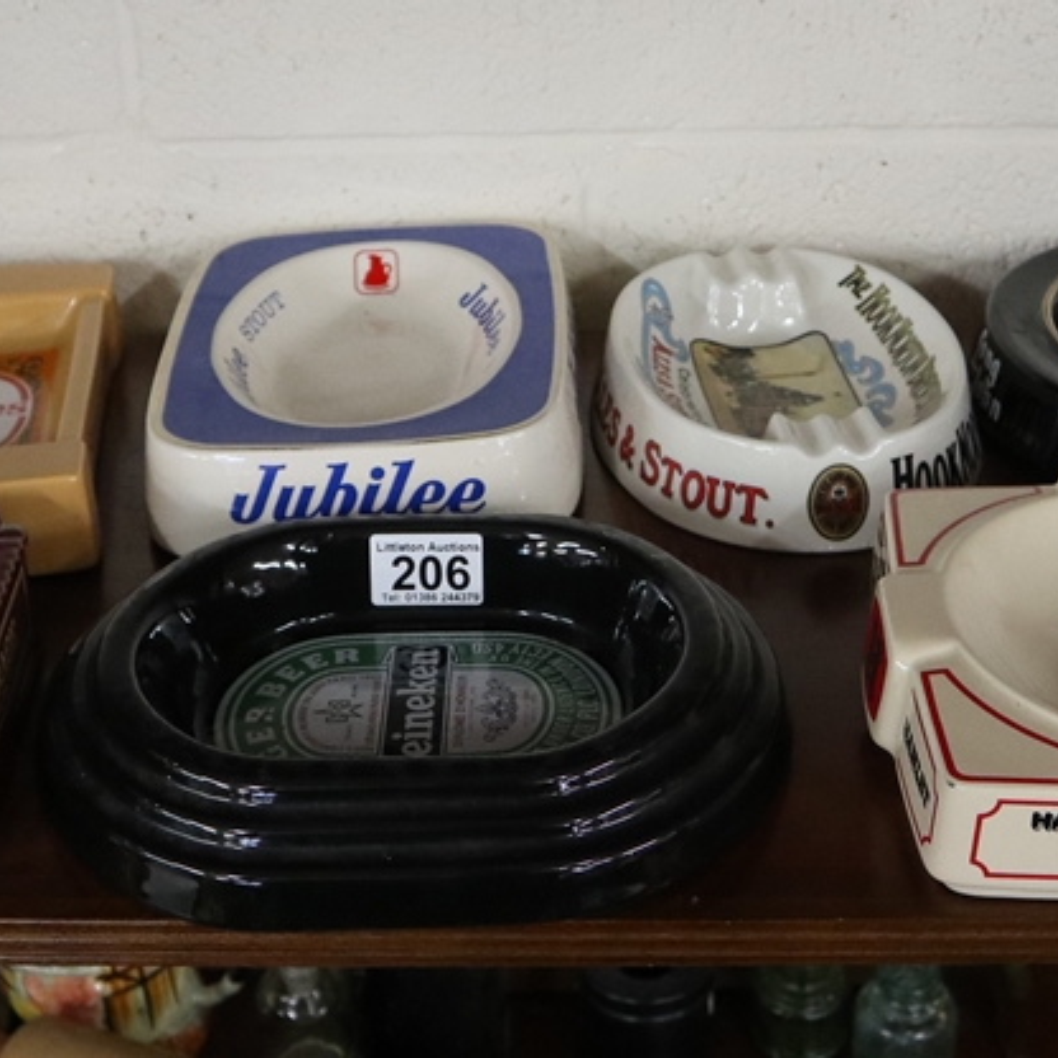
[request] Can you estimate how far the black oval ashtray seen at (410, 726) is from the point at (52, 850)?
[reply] Roughly 0.104 m in a straight line.
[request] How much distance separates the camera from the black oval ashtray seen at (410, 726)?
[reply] The black oval ashtray seen at (410, 726) sits about 0.775 m away.
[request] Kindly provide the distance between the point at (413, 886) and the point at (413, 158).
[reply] Around 0.351 m.
